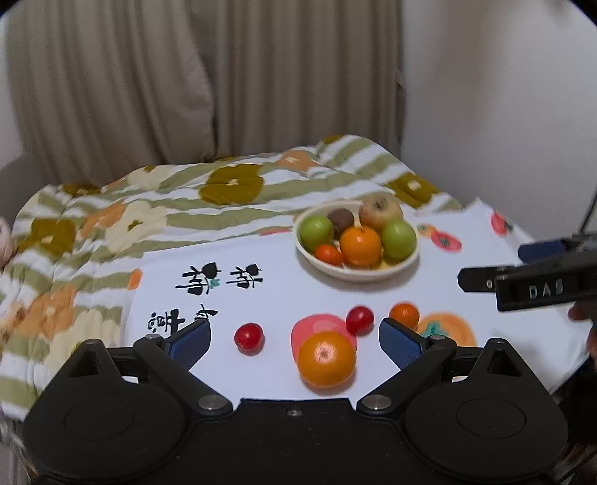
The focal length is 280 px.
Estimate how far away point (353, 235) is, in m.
0.380
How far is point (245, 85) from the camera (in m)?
1.147
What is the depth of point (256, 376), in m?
0.276
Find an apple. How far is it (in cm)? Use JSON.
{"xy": [399, 238], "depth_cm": 36.7}
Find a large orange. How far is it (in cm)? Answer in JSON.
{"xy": [326, 359], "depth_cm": 24.6}
